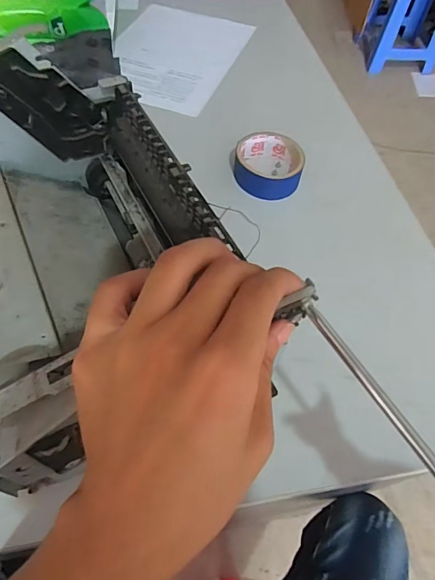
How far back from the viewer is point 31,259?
0.335 m

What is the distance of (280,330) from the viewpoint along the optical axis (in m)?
0.196

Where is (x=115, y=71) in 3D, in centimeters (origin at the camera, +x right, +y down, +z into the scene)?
(-9.6, -20.1, 38.3)

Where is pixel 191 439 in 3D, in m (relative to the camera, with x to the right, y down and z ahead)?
(-0.010, 0.054, 0.141)

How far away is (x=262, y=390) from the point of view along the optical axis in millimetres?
179

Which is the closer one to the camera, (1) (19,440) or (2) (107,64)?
(1) (19,440)

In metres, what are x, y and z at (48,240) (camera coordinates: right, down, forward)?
(-0.154, -0.044, 0.363)

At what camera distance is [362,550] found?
1.707ft

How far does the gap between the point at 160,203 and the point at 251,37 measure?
53.7cm

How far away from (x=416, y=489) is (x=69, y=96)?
1.139 metres

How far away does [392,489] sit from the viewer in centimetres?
103.4

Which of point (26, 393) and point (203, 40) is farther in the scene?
point (203, 40)

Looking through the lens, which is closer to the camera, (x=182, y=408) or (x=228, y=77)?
(x=182, y=408)

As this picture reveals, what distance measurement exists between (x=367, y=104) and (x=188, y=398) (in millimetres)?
2324

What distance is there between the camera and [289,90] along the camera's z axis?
62.0 cm

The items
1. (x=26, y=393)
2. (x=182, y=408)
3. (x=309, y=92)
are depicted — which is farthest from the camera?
(x=309, y=92)

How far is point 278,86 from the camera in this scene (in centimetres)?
63.0

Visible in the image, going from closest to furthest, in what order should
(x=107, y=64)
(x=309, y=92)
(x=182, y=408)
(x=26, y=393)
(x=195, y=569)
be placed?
1. (x=182, y=408)
2. (x=26, y=393)
3. (x=107, y=64)
4. (x=309, y=92)
5. (x=195, y=569)

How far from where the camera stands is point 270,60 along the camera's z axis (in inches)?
26.57

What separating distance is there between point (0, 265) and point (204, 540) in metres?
0.278

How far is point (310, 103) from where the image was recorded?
1.965ft

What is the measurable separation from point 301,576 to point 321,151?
1.847 feet

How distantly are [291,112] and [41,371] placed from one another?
532mm
